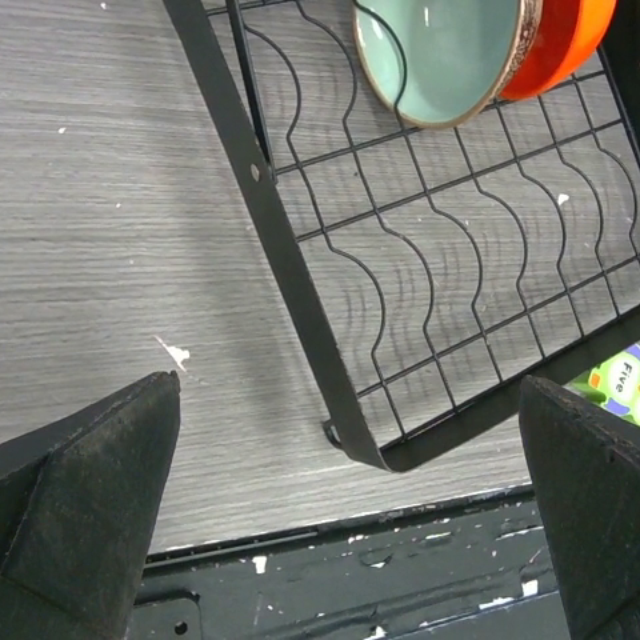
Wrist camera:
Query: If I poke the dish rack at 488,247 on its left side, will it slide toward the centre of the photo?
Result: no
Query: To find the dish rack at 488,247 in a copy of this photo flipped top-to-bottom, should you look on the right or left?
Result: right
